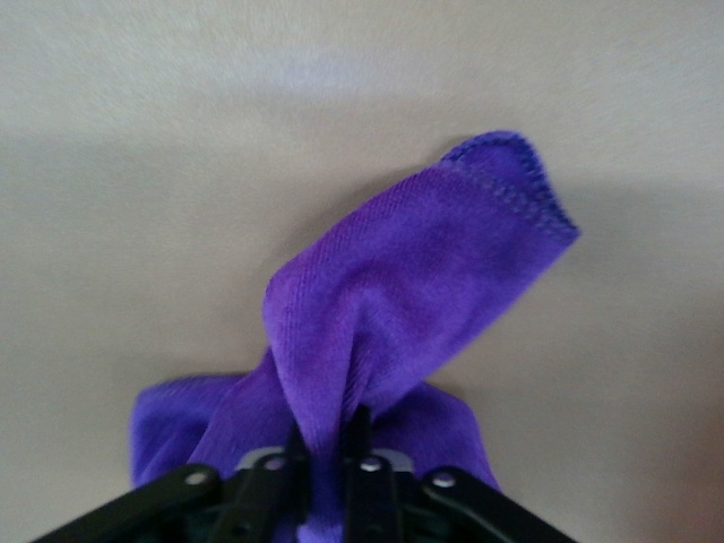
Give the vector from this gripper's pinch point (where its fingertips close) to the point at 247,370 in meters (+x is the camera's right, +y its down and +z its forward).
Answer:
(-0.036, -0.021, 0.009)

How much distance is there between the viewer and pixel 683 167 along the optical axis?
0.467 ft

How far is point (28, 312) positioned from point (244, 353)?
8.5 cm

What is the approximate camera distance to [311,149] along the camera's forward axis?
0.477 feet

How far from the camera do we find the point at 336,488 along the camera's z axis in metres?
0.13

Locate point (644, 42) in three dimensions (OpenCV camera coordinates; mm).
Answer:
(85, -70, 132)

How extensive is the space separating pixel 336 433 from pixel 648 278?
121 millimetres

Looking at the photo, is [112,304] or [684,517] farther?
[684,517]

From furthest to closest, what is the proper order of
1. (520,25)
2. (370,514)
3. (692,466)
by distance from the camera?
(692,466) > (520,25) > (370,514)

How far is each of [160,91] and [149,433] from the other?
0.421 ft

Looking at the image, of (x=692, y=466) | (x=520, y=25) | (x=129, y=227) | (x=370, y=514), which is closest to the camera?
(x=370, y=514)

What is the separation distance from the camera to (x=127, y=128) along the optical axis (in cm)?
14.5

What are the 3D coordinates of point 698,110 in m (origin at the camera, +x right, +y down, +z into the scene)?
(0.105, -0.051, 0.137)

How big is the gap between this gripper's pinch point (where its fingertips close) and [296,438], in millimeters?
34

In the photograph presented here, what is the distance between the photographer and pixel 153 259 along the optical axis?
15.9cm

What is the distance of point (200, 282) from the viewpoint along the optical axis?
16.1 cm

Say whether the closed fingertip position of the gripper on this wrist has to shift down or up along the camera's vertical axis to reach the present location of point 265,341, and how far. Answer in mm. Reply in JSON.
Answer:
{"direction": "up", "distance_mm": 34}

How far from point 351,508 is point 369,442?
0.04 metres

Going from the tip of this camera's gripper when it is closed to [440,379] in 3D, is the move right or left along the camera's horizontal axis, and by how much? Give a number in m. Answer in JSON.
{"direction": "right", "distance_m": 0.040}

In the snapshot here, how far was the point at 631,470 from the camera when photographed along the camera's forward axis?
0.18 meters

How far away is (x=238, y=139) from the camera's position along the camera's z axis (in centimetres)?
14.5

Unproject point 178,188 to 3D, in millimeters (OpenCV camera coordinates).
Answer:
(-65, -29, 151)

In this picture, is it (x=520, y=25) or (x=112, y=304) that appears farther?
(x=112, y=304)

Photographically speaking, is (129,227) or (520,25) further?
(129,227)

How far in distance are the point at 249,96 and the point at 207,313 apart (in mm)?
80

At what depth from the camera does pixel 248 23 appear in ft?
0.44

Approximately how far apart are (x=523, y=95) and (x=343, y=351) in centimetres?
9.8
